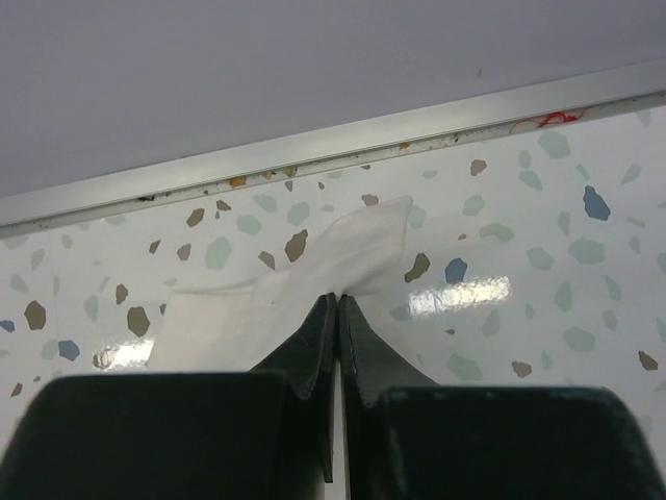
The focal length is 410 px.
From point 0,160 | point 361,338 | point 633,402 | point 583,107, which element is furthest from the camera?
point 0,160

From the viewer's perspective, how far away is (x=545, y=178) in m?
0.242

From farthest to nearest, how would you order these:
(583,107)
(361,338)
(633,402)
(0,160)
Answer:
(0,160) → (583,107) → (633,402) → (361,338)

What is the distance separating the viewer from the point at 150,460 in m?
0.030

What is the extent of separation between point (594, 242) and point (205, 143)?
9.71 inches

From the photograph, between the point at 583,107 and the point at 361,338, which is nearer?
the point at 361,338

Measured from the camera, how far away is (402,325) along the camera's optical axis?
0.240 m

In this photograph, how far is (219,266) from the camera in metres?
0.253

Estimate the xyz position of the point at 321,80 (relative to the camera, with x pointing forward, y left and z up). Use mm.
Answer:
(260, 13, 112)

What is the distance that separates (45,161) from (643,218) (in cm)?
37.7

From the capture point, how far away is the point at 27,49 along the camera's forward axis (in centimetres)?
26.4

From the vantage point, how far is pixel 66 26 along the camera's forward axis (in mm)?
264

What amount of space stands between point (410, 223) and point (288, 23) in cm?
15.0

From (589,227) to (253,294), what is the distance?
0.202 meters

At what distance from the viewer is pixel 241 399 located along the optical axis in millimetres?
33

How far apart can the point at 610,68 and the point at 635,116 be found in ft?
0.107

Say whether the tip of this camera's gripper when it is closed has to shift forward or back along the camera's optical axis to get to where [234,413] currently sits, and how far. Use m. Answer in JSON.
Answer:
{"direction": "back", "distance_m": 0.117}

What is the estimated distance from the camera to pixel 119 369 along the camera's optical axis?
25.2cm

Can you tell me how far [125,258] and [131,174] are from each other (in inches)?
2.30

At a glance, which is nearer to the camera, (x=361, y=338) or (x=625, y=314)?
(x=361, y=338)

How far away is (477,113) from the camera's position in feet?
0.828

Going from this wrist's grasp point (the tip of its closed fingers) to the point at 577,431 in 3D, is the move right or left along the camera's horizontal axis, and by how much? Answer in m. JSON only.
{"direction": "right", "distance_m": 0.020}

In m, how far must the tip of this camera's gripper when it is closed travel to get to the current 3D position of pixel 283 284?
0.103

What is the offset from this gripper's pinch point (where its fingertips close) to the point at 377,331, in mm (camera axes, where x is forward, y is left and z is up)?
(91, -22, -26)

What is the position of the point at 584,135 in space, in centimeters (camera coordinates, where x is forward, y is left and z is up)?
(24.2, -14.5, 7.2)

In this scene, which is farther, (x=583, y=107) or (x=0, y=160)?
(x=0, y=160)

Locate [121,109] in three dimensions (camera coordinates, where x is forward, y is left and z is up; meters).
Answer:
(0.265, 0.144, 0.096)
